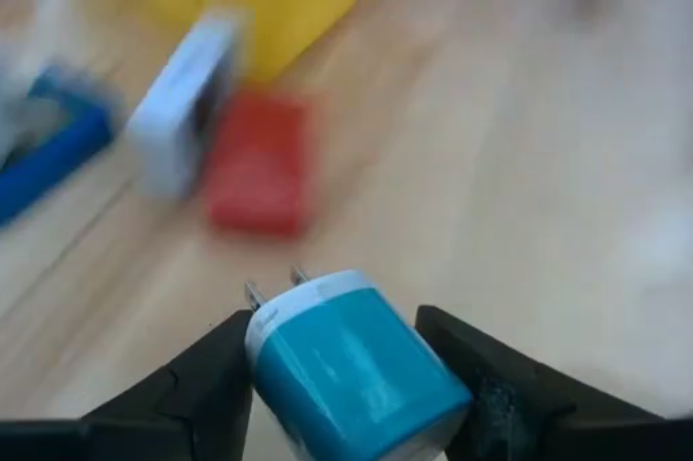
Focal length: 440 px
Asked which side of the red block at (258, 168) the blue block at (2, 195) is on, which answer would be the truth, left or right?
Answer: left
If this photo were printed on thin paper and held up to a light, would the red block at (258, 168) look to the left or right of the blue block at (2, 195) when seen from the back?
Answer: left
